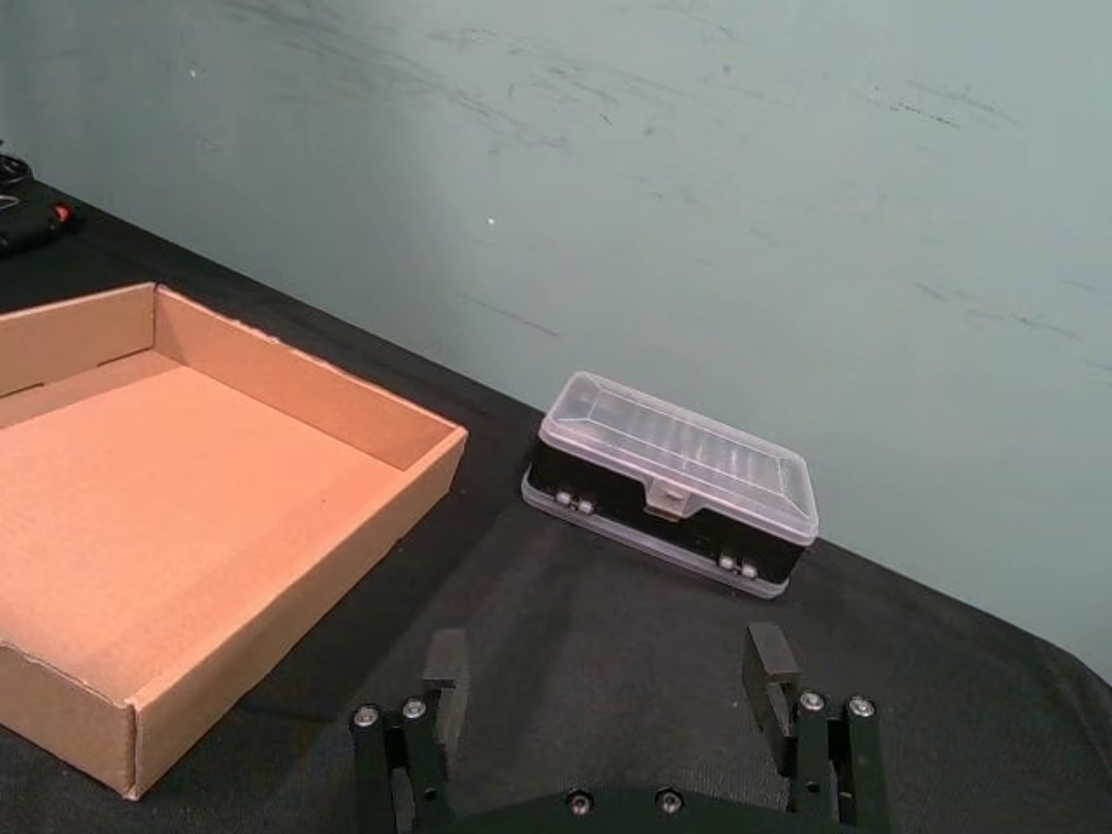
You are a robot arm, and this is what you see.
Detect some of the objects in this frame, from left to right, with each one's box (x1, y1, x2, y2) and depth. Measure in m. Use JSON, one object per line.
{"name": "cardboard box", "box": [0, 285, 466, 798], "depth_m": 0.303}
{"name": "clear plastic storage box", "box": [523, 372, 818, 598], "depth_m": 0.355}

